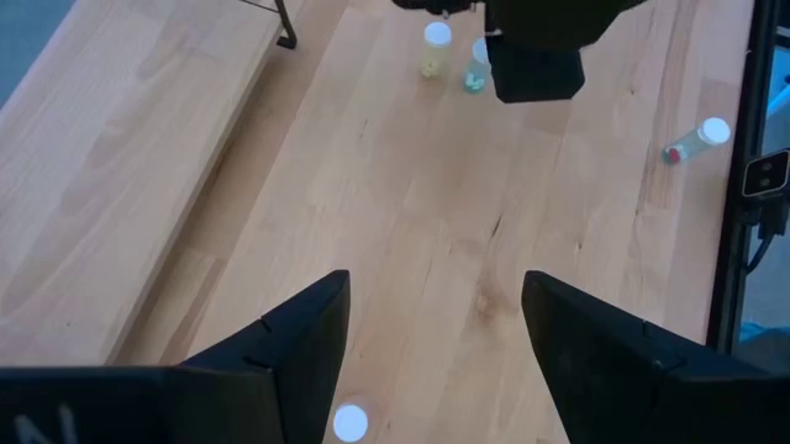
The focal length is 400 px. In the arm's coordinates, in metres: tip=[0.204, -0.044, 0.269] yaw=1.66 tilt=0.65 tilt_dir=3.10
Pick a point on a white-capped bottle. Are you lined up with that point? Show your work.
White-capped bottle: at (352, 423)
Where the gripper would land if it went straight down: (381, 332)
Error right in the picture ≈ -0.024 m
Error up in the picture ≈ -0.070 m
Picture right, in the arm's axes = (cos(yaw), sin(yaw)) = (cos(1.66), sin(1.66)) = (-0.089, 0.996)
Picture up, in the arm's axes = (-sin(yaw), cos(yaw)) = (-0.996, -0.089)
Move = error right × picture right + error up × picture up = -0.024 × (-0.089, 0.996) + (-0.070) × (-0.996, -0.089) = (0.072, -0.018) m
Goal = tip + move = (0.204, -0.044) + (0.072, -0.018) = (0.276, -0.062) m
Length of the move = √(0.072² + (-0.018)²) = 0.074 m
Lined up (within 0.02 m)? 0.074 ≥ 0.02, so no
